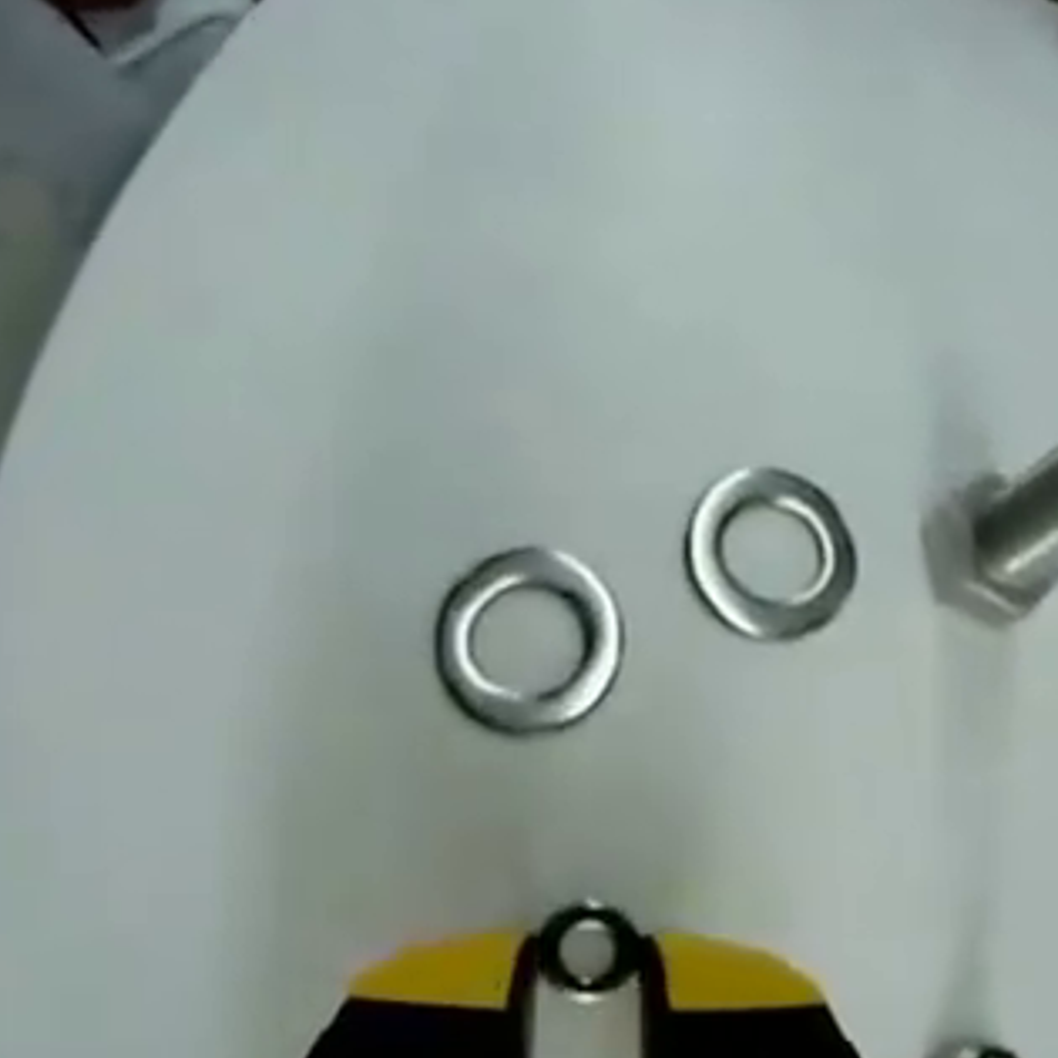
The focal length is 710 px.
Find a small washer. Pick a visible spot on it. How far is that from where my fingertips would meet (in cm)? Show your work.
Where the fingertips would meet: pixel (579, 954), depth: about 12.5 cm
Small washer: pixel (505, 710), depth: about 12.8 cm
Ahead = object depth - fingertip depth = 12.8 - 12.5 = 0.3 cm
Right of the fingertips: about -1.4 cm
Down from the fingertips: about -4.7 cm
Distance = sqrt(ahead^2 + right^2 + down^2) = sqrt(0.3^2 + (-1.4)^2 + (-4.7)^2) = 4.9 cm
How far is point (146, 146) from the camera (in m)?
0.179
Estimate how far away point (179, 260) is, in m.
0.158
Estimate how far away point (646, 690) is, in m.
0.129
